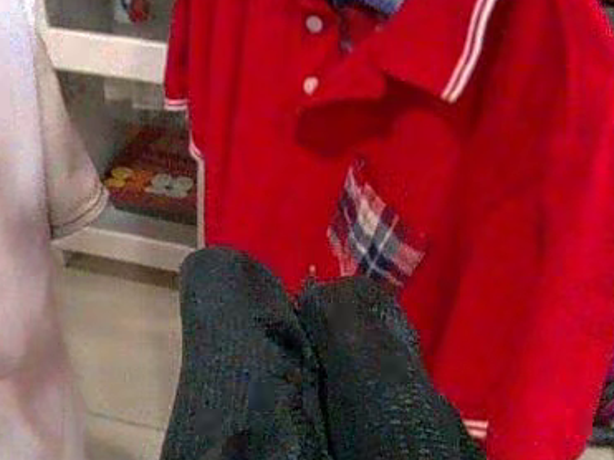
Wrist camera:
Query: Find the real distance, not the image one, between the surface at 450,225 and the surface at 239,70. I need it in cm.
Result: 19.6cm
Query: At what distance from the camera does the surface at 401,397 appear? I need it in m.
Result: 0.067m
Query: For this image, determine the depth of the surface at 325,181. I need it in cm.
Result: 48.0cm
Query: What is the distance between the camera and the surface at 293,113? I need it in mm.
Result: 471mm
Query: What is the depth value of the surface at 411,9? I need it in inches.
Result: 14.1in
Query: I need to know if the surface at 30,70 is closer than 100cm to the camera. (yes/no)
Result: yes
